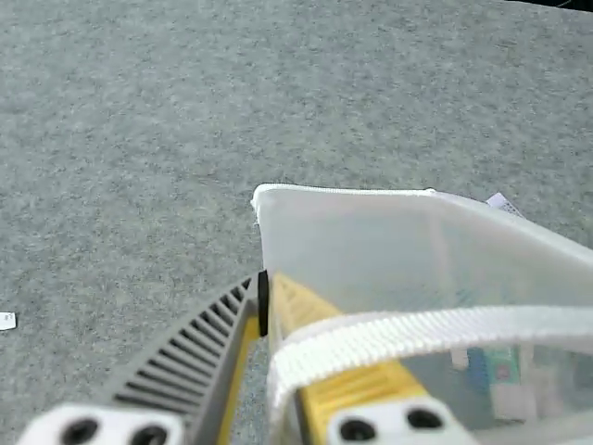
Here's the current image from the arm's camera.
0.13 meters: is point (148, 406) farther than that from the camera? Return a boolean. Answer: false
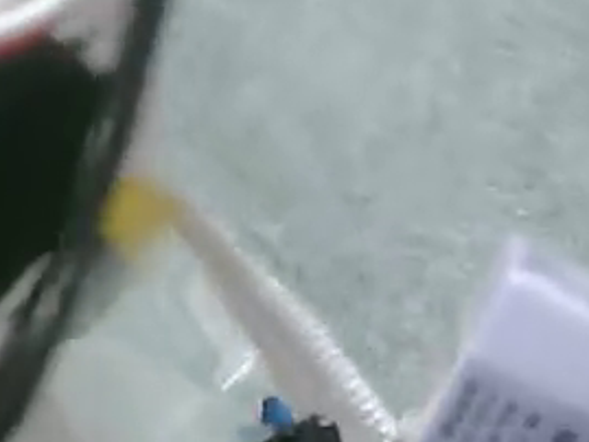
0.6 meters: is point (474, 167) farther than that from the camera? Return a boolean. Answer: false
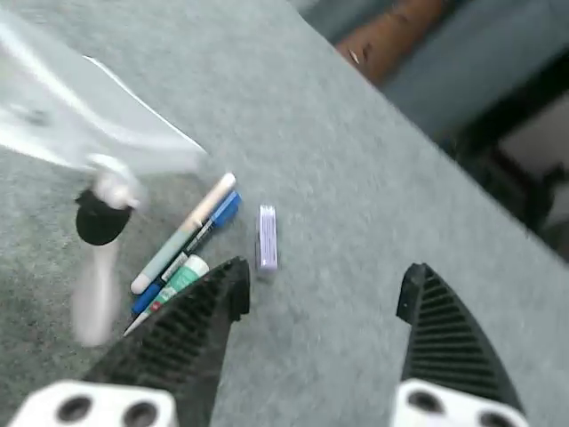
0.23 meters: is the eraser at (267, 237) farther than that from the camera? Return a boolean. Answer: true
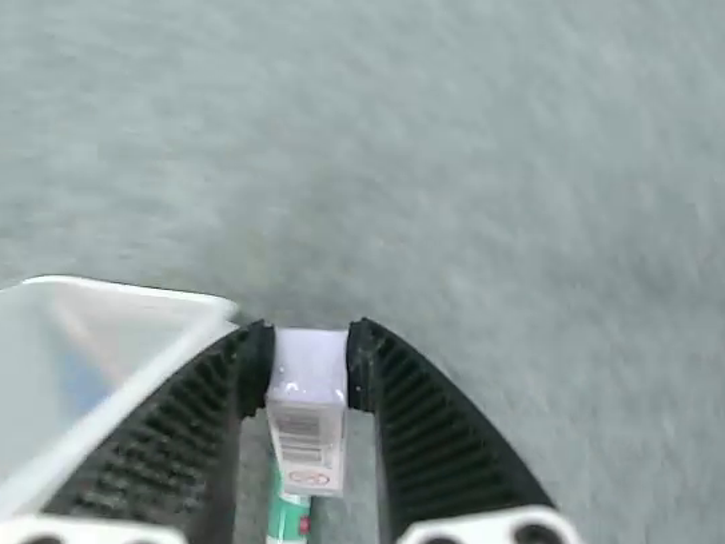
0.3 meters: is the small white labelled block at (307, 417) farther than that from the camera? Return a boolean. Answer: false
